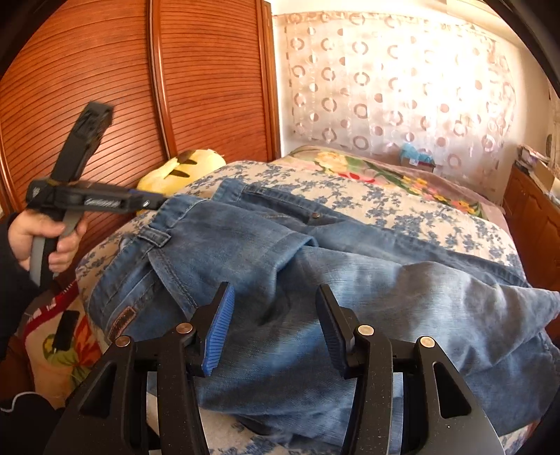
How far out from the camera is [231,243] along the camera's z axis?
0.165 m

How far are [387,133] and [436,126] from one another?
0.491 m

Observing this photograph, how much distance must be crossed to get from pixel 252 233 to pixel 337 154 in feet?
4.181

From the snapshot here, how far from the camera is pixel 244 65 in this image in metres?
0.912

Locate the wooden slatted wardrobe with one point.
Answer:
(104, 87)

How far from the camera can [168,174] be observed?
707 mm

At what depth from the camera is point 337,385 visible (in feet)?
0.299

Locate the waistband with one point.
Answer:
[173,210]

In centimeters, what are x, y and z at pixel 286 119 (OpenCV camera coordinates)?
(13.3, -122.0, 212.2)

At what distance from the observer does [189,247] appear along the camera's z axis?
0.169 meters

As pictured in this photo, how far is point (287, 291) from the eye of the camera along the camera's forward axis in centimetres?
13.8

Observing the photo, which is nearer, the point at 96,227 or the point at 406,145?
the point at 96,227

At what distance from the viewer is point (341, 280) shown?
13.6 centimetres

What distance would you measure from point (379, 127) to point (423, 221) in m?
1.787

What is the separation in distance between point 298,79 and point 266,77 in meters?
0.963

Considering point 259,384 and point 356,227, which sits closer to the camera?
point 259,384

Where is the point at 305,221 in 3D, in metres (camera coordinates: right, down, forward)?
(0.040, -0.014, 0.271)

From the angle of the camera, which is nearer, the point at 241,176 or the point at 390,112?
the point at 241,176

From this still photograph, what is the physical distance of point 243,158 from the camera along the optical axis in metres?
1.175
